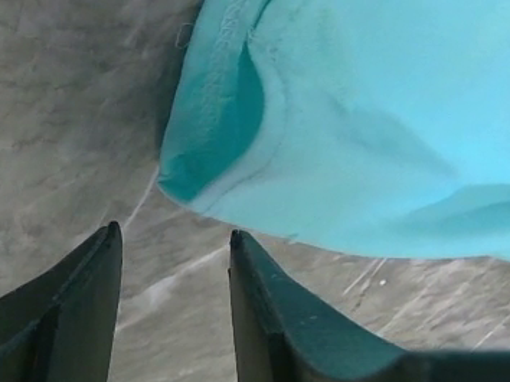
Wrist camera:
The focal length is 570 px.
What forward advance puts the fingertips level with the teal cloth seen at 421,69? 8 centimeters
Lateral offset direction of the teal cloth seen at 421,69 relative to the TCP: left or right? right
